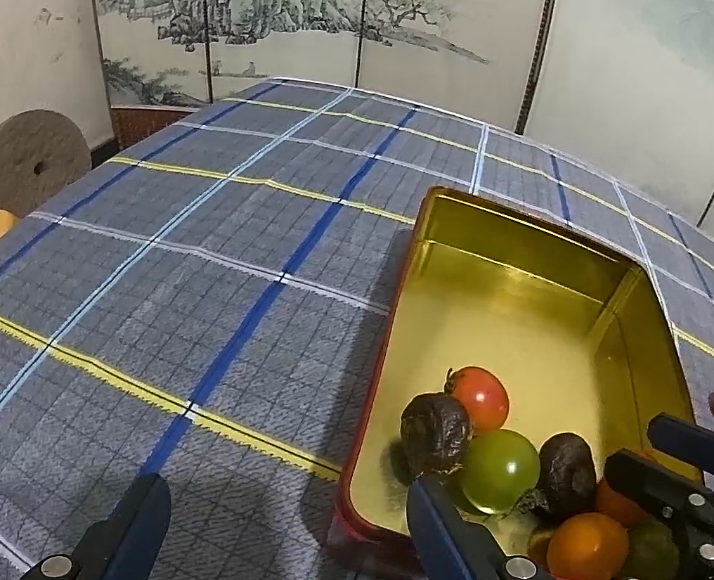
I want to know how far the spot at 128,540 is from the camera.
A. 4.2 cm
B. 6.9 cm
B
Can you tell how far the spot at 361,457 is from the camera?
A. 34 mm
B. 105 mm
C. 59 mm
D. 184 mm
D
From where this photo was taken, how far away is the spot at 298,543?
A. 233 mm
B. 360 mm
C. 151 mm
C
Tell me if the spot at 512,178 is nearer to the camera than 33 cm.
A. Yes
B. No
B
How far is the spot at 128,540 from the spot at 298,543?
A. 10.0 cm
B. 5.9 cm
A
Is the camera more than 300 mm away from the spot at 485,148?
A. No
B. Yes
B
